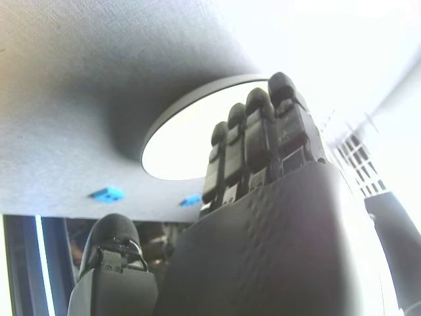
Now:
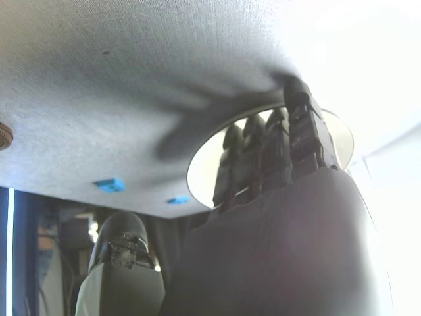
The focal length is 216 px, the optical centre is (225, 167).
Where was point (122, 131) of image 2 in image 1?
[76, 132]
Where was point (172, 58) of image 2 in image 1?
[68, 35]
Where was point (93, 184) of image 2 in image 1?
[89, 196]
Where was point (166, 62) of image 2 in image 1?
[66, 42]
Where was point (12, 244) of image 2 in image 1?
[47, 271]
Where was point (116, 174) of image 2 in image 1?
[106, 182]
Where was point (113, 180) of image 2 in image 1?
[106, 189]
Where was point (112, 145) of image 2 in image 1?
[78, 150]
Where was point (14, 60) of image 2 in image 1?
out of view
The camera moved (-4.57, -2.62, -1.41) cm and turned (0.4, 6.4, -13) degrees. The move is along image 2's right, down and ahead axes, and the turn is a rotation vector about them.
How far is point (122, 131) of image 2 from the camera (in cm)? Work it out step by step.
Match in image 1: (76, 132)
Lens distortion: small
Corrected for the turn = (76, 132) rotated by (-0.4, -6.4, 13) degrees = (51, 92)
Shift in x = 51 - 122 = -71 px
Pixels from centre = 51 - 225 = -174 px
Depth = (focal length * move right - pixels from centre * move ahead) / shift = (216 * (-4.57) - (-174) * (-1.41)) / (-71) = (-987.12 - 245.34) / (-71) = -1232.46 / (-71) = 17.4 cm
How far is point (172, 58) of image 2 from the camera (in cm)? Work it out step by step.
Match in image 1: (68, 35)
Lens distortion: small
Corrected for the turn = (68, 35) rotated by (-0.4, -6.4, 13) degrees = (67, -11)
Shift in x = 67 - 172 = -105 px
Pixels from centre = 67 - 225 = -158 px
Depth = (focal length * move right - pixels from centre * move ahead) / shift = (216 * (-4.57) - (-158) * (-1.41)) / (-105) = (-987.12 - 222.78) / (-105) = -1209.9 / (-105) = 11.5 cm
